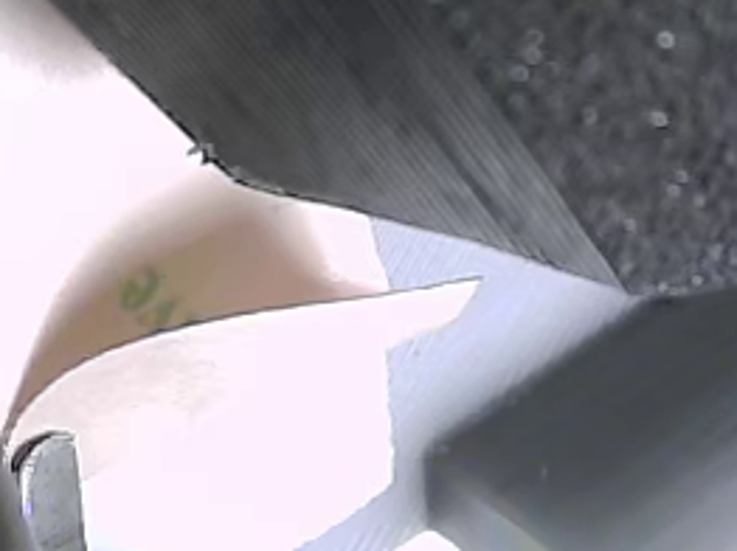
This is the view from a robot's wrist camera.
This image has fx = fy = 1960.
1. Quick one: the spot at pixel 572,448 or the spot at pixel 513,68, which is farther out from the camera?
The spot at pixel 572,448
2. Hey, which is nearer the camera, the spot at pixel 479,473 or the spot at pixel 459,4?
The spot at pixel 459,4
3. The spot at pixel 721,487 is how far from the camera? (Unit: cm)
13.1 cm
4. How far is the spot at pixel 586,361 from where the picture was taken? (Unit: cm)
13.9 cm
